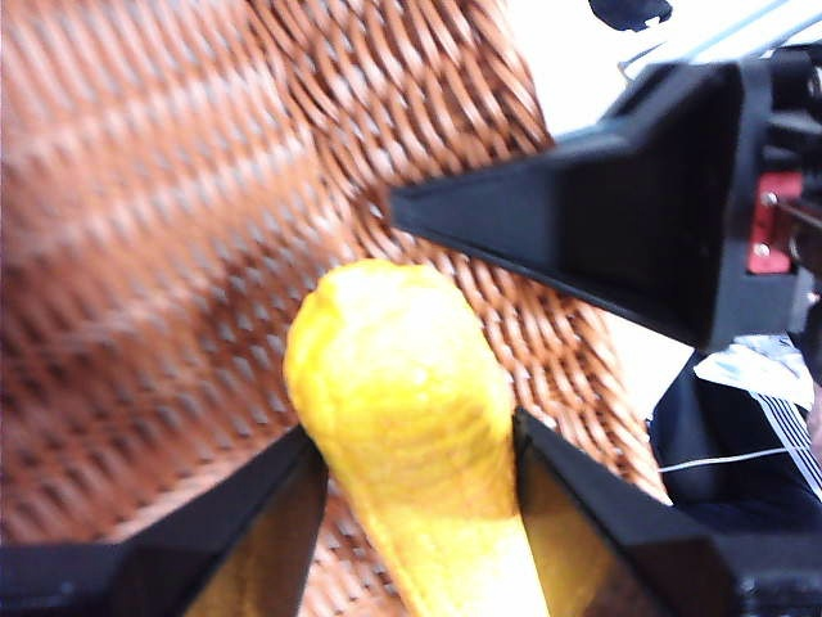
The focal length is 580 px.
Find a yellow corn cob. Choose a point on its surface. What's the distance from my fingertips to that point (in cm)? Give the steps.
Where the fingertips would meet: pixel (420, 427), depth ≈ 13.3 cm
Yellow corn cob: pixel (405, 411), depth ≈ 13.3 cm
Ahead = object depth - fingertip depth = 13.3 - 13.3 = 0.0 cm
Right of the fingertips ≈ -0.3 cm
Down from the fingertips ≈ -0.3 cm
Straight-line distance = sqrt(ahead^2 + right^2 + down^2) = sqrt(0.0^2 + (-0.3)^2 + (-0.3)^2) = 0.4 cm
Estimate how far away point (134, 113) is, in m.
0.177
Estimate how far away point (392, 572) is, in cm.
16.2
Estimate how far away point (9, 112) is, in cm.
15.9
